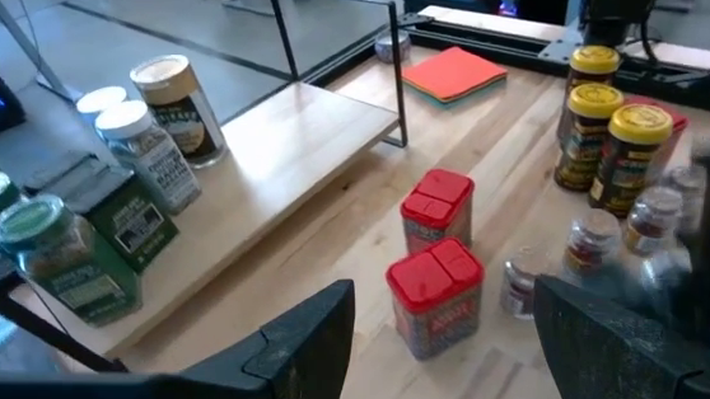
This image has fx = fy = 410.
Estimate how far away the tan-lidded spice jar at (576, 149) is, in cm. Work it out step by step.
Physical span ≈ 11.3 cm
Edge pixels: (562, 187), (602, 84)
Span in the image = √((602 − 562)² + (187 − 84)²) = 110 px
Depth = focal length × physical span ÷ span in the image = 410 × 11.3 ÷ 110 = 42.1 cm
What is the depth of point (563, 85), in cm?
61.7
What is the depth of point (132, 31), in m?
3.45
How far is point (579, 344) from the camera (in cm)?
8.2
